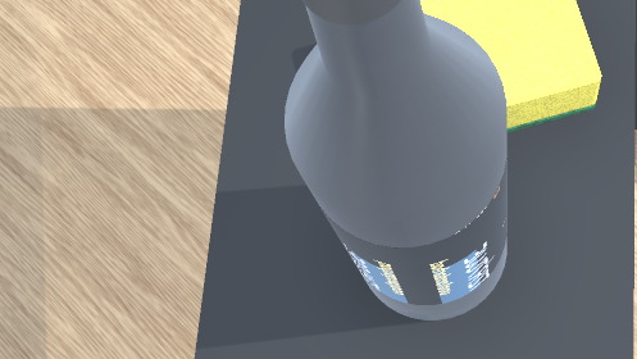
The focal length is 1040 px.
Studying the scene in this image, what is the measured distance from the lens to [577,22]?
0.505m

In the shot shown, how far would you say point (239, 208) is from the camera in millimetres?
549

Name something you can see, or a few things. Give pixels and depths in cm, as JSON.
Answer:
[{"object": "bottle", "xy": [394, 110], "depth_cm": 30.1}]

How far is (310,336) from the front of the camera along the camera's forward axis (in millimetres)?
522

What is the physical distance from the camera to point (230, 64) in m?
0.886

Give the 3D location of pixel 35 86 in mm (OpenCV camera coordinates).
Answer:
(-245, -81, 911)

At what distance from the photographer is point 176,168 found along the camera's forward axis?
86.5 centimetres

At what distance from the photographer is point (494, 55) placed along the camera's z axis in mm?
508

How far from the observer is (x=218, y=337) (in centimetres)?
53.0

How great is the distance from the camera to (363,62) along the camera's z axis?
10.83 inches
